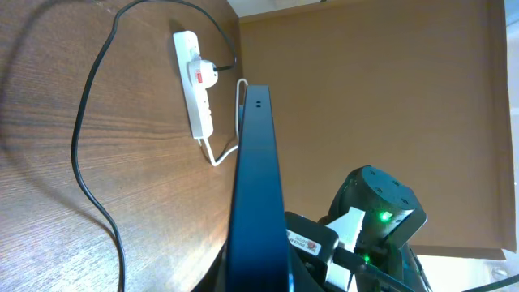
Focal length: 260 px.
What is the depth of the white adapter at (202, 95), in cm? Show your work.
True size ≈ 20.4 cm
Opposite edges: (189, 30), (210, 134)
Size in pixels = √((210 - 189)² + (134 - 30)²) = 106 px
Distance = focal length · true size / size in pixels = 260 · 20.4 / 106 = 50.0 cm
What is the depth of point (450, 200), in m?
0.825
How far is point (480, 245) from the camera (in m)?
0.814
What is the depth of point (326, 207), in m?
0.908
